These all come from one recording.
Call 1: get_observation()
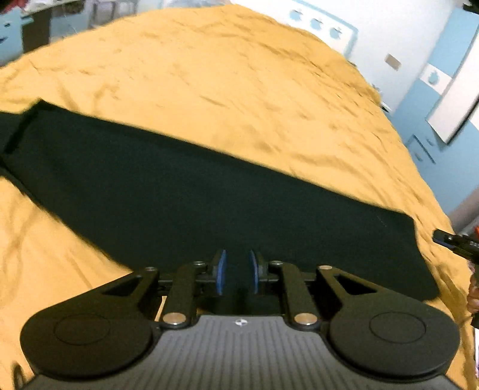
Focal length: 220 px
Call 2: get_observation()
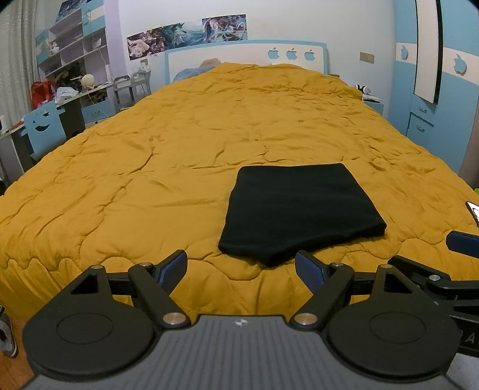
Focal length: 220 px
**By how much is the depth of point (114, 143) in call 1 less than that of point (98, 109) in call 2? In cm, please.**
142.3

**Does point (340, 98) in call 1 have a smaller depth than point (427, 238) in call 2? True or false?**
false

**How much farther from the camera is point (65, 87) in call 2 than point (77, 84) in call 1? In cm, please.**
125.6

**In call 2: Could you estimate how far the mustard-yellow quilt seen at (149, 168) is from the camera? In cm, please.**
54.5

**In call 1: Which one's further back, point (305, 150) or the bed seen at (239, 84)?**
bed seen at (239, 84)

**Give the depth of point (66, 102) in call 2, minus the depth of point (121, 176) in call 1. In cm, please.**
134.0

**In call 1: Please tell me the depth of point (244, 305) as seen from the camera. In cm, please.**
17.0

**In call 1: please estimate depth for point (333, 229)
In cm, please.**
28.1

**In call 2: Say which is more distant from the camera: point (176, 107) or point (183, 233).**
point (176, 107)

